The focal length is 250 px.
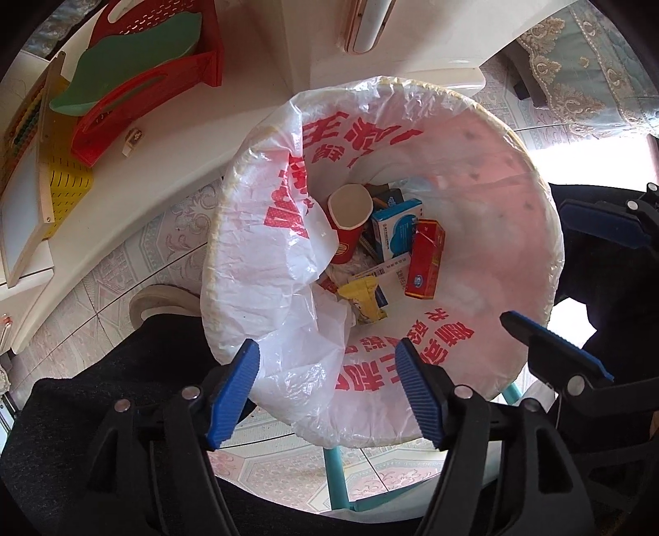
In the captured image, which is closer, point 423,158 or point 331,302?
point 423,158

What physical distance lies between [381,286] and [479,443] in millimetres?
256

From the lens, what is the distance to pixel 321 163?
17.4 cm

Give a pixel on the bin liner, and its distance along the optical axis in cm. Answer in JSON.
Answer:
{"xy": [313, 264], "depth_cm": 14.9}

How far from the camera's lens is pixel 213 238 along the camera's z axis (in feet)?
0.40

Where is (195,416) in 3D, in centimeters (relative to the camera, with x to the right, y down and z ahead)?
(-4.3, 4.5, 6.5)

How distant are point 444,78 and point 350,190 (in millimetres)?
210

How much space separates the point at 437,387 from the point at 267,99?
0.983 ft

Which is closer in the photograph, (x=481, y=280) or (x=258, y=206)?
(x=258, y=206)

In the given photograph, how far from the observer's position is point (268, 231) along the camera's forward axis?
0.12 m

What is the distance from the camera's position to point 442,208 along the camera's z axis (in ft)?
0.83

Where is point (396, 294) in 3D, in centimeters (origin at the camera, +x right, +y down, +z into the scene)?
(8.9, 2.1, 31.0)

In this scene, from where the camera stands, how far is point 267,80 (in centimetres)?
22.0

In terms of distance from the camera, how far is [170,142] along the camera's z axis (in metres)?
0.23

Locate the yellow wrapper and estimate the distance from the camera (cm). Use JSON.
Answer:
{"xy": [365, 299], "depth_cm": 26.1}

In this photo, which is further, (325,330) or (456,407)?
(325,330)

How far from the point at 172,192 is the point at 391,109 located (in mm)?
258

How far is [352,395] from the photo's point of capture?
0.19 m

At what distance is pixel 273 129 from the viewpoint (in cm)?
10.6
